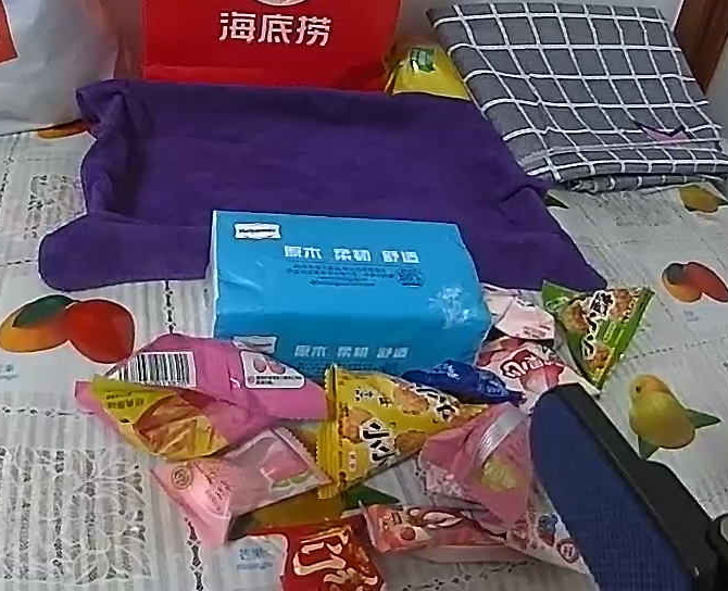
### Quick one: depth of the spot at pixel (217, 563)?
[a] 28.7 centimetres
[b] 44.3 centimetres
[a]

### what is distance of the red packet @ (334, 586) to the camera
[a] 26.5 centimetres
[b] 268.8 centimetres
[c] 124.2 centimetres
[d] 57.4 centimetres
[a]

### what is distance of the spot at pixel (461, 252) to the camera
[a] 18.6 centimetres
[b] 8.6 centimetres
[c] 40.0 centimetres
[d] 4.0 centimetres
[c]

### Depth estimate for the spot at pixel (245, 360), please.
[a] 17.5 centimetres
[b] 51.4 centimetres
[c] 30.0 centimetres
[c]

